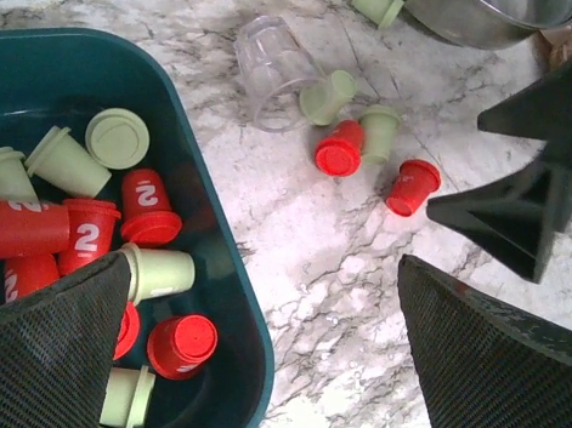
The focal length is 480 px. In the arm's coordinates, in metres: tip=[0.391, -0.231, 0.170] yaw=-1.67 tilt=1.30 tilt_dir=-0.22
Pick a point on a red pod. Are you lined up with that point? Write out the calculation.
Red pod: pixel (9, 228)
Going straight down, the gripper lands at: (152, 329)
Gap right in the picture: about -0.081 m
Gap up in the picture: about 0.037 m
Picture right, in the arm's axes = (cos(yaw), sin(yaw)) = (cos(-1.67), sin(-1.67)) = (-0.099, -0.995)
Picture up, in the arm's axes = (-sin(yaw), cos(yaw)) = (0.995, -0.099)
Move = gap right * picture right + gap up * picture up = -0.081 * (-0.099, -0.995) + 0.037 * (0.995, -0.099) = (0.045, 0.077) m
Goal = tip + move = (0.391, -0.231) + (0.045, 0.077) = (0.436, -0.154) m
Length of the move = sqrt(0.045^2 + 0.077^2) = 0.089 m
Lined up (within 0.02 m)? 0.089 >= 0.02, so no
